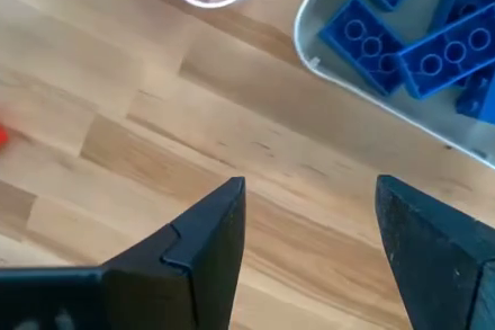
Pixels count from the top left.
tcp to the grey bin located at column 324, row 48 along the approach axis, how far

16.9 centimeters along the approach axis.

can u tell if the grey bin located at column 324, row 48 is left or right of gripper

Right, judging by the image.

